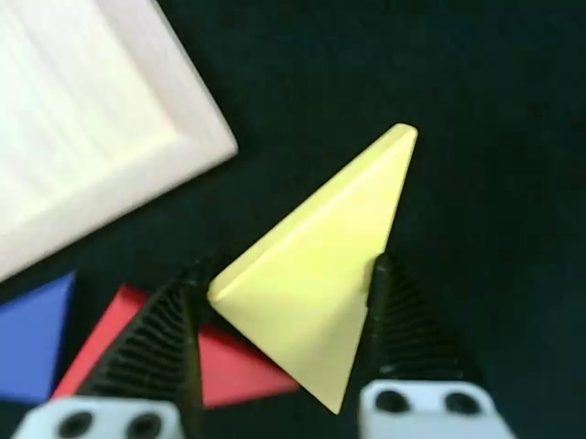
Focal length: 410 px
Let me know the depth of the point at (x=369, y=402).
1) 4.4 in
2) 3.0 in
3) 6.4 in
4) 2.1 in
2

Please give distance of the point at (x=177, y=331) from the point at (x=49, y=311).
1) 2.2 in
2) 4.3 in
1

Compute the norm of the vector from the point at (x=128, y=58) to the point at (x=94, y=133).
0.8 in.

